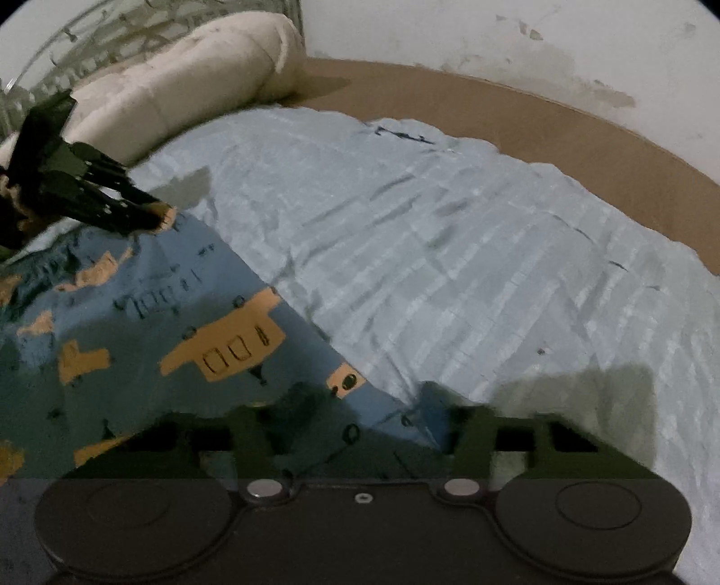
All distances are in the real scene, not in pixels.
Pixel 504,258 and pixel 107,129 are 597 millimetres apart.
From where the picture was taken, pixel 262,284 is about 211 millimetres away.
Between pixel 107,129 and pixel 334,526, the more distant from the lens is pixel 107,129.
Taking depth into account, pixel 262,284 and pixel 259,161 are 219 millimetres apart.
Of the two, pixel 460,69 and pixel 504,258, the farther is pixel 460,69.
